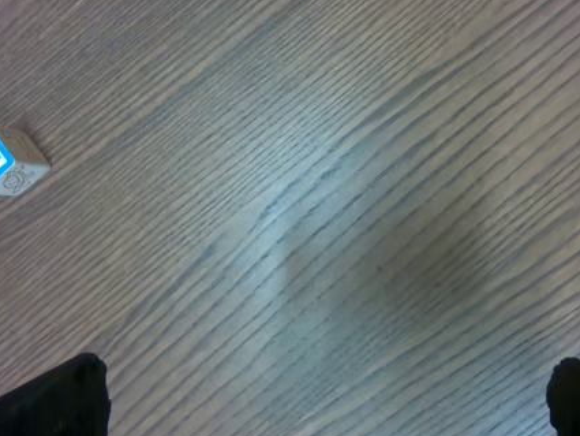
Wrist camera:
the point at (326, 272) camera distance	269 mm
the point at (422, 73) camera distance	256 mm
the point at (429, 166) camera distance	257 mm
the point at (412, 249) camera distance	260 mm
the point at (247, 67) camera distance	274 mm
